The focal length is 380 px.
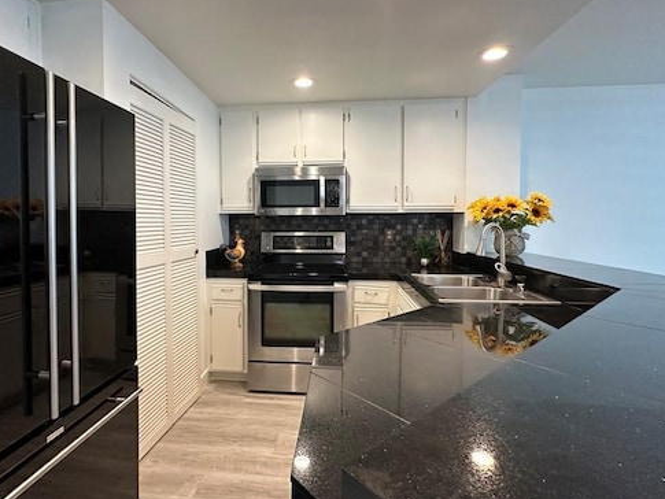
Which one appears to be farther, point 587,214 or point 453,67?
point 587,214

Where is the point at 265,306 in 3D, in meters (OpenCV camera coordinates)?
(-0.53, 0.43, 2.90)

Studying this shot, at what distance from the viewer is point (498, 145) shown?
3153 mm

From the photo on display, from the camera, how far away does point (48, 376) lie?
1.05 metres

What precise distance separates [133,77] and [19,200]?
3.86 ft

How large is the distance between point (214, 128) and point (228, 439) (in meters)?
2.36

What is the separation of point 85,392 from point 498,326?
150cm

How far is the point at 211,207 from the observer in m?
3.07

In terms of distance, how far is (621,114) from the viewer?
3508mm

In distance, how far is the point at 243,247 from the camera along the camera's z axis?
3.41m

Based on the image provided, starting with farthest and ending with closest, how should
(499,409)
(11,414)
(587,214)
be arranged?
1. (587,214)
2. (11,414)
3. (499,409)

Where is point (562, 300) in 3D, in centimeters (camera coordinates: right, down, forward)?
(112, 25, 200)

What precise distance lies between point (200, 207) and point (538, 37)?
238cm

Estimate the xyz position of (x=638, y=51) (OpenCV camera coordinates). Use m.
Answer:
(2.05, -1.35, 2.72)

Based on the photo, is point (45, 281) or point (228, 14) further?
point (228, 14)

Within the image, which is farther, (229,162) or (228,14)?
(229,162)

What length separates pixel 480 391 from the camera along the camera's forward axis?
2.16 feet

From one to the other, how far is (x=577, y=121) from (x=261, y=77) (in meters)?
2.82

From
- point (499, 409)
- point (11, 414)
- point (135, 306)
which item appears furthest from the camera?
point (135, 306)

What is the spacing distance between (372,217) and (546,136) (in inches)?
66.3

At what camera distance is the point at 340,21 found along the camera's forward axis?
182 centimetres

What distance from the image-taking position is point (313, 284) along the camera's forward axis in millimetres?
2901

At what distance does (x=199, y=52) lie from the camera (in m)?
2.11
